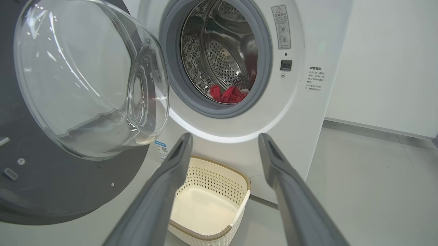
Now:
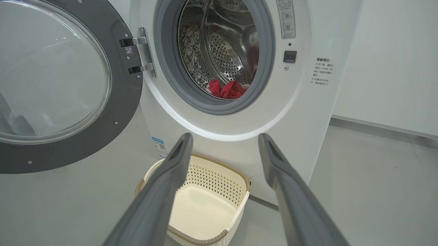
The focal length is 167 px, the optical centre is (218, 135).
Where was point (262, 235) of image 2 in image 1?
[262, 232]
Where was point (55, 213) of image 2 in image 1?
hidden
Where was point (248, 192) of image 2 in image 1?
[249, 191]
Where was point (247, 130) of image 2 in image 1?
[247, 133]
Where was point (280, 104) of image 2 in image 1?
[277, 108]
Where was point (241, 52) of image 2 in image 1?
[239, 58]
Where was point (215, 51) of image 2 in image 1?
[214, 58]
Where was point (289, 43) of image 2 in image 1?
[285, 54]
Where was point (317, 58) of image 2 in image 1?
[310, 67]
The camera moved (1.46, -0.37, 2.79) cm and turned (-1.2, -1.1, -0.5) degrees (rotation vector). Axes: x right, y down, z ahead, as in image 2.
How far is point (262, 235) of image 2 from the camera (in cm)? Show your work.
Same point in image 1: (262, 232)
Lens distortion: small
Without the rotation = (262, 232) rotated by (1.2, 1.1, 0.5) degrees = (264, 228)
Parallax in y = 228 - 235 = -7 px, too small to triangulate
Estimated depth ≈ 47.9 cm
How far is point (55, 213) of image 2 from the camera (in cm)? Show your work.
Same point in image 1: hidden, so can't triangulate
Estimated depth ≈ 55.2 cm
